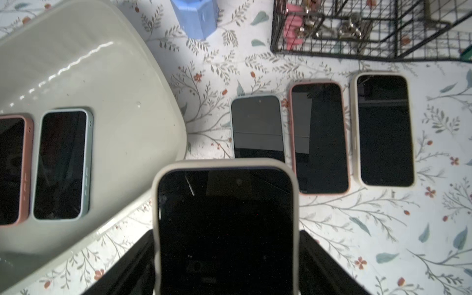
### Can you estimate how wide the cream-cased phone at 385,130 actually is? [m] Tell me briefly.
The cream-cased phone at 385,130 measures 0.083 m across.

### I'd like the distance from the camera to the teal-cased phone at 258,127. [m] Use a full sentence.
The distance from the camera to the teal-cased phone at 258,127 comes out to 0.244 m.

### Length of the straight line joining the cream-cased phone at 385,130 and the pink-cased phone at 319,138? [m] Answer in a sentence.
The cream-cased phone at 385,130 and the pink-cased phone at 319,138 sit about 0.095 m from each other.

